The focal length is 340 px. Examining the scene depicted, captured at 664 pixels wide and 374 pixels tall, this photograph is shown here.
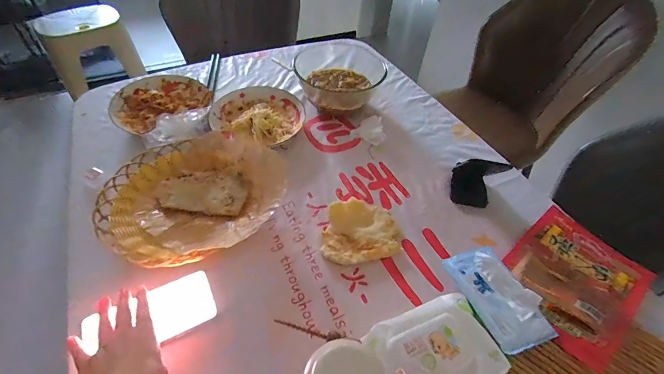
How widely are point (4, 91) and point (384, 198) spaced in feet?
8.472

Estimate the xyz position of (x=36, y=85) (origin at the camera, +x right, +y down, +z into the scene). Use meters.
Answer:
(-1.841, -0.632, 2.139)

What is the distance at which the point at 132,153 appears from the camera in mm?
792

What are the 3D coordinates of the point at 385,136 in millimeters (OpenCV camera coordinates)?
(111, -106, 720)

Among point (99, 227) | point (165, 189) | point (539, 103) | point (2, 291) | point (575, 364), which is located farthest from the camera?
point (2, 291)

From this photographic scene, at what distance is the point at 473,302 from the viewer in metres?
0.483

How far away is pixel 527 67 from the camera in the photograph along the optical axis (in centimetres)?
105.6

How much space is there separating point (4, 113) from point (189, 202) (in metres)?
2.399

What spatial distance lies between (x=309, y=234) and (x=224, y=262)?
142 millimetres

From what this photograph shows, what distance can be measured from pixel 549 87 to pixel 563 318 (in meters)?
0.793

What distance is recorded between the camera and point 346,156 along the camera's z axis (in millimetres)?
700

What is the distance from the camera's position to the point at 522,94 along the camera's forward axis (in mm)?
1203

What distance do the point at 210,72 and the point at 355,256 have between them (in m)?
0.613

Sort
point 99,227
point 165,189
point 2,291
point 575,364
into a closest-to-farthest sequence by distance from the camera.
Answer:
point 575,364 → point 99,227 → point 165,189 → point 2,291

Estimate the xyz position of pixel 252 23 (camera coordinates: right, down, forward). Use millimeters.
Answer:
(-292, -604, 1258)

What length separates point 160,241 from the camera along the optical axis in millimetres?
538

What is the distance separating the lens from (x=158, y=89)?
768 mm

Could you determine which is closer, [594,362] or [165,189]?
[594,362]

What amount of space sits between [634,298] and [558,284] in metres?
0.125

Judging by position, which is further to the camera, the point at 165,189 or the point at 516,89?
the point at 516,89

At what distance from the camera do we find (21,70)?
202.7 centimetres

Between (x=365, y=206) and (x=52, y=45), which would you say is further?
(x=52, y=45)

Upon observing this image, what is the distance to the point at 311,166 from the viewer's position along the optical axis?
26.93 inches
